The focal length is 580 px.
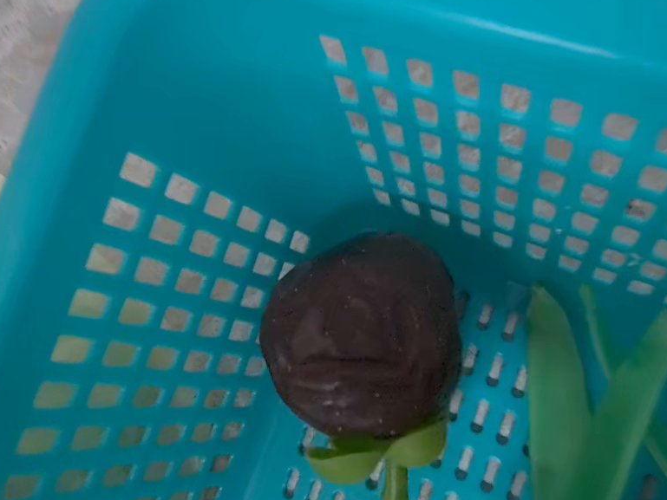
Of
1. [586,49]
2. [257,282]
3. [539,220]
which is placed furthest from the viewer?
[257,282]

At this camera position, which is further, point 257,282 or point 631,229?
point 257,282

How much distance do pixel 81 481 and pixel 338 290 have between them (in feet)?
0.266

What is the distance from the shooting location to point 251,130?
0.157 meters

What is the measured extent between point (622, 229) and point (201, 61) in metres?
0.108

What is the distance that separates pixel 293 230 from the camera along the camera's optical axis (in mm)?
197

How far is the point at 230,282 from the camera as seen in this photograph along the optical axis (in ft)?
0.598

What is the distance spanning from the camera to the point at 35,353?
13.7 cm

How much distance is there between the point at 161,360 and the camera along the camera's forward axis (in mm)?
170

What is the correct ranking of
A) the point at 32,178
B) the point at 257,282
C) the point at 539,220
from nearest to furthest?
1. the point at 32,178
2. the point at 539,220
3. the point at 257,282

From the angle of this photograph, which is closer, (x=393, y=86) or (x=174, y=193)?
(x=393, y=86)

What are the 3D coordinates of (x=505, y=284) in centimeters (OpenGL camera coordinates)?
(5.8, -1.1, -19.1)

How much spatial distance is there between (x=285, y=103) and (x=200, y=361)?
0.079 meters

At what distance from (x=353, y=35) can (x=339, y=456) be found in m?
0.103

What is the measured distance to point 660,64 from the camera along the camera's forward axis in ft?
0.287

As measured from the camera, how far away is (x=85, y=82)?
12.4cm

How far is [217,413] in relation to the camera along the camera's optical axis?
19.5 centimetres

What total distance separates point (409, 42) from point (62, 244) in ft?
0.271

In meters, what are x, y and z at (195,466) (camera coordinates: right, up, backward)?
(-0.043, -0.065, -0.196)

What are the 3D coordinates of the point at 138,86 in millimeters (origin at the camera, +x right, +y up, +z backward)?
(-41, 33, -131)

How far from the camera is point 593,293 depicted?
0.173 m

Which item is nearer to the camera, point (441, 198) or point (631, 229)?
point (631, 229)

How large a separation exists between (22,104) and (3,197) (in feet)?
0.554
